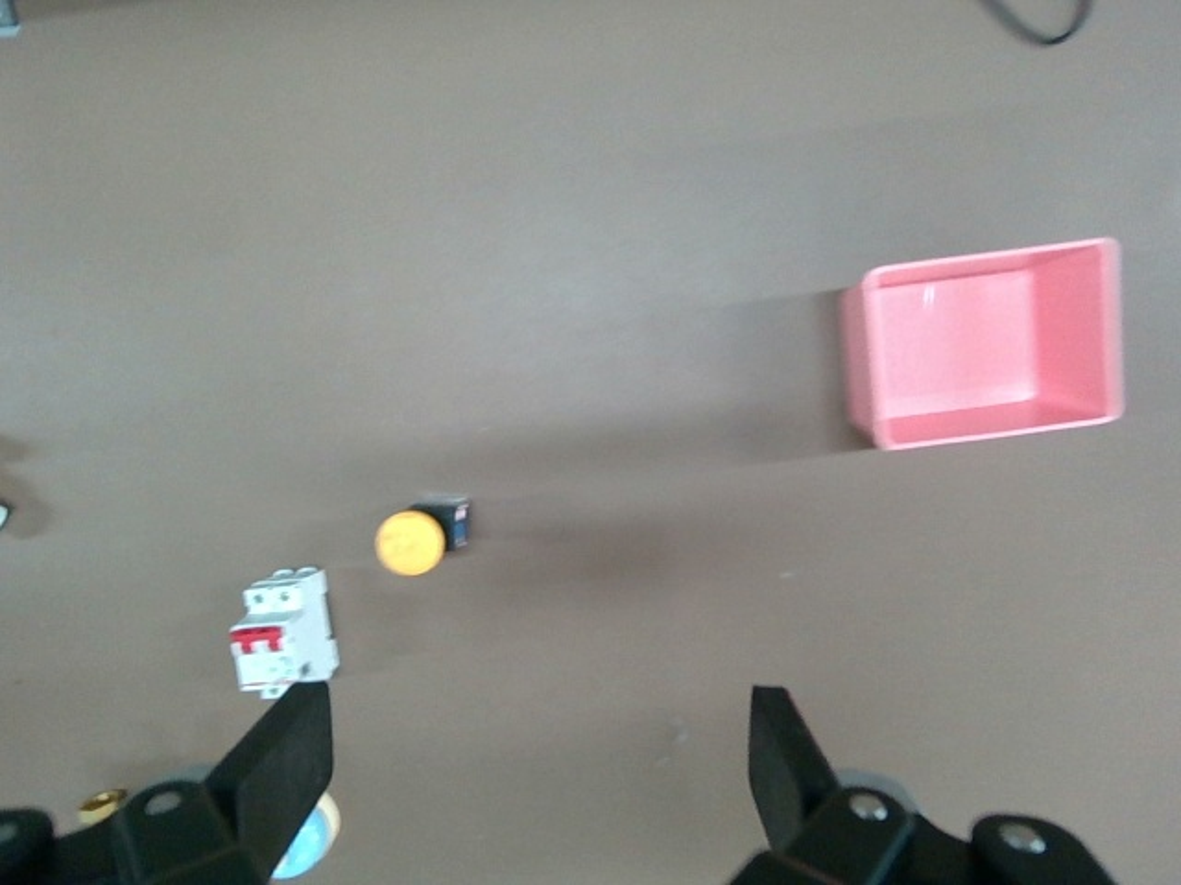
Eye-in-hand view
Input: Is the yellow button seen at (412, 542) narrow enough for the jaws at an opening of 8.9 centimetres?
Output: Yes.
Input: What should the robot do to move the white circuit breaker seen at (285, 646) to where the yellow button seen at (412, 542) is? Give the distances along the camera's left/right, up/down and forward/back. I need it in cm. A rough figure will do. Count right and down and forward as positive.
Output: (9, -7, -2)
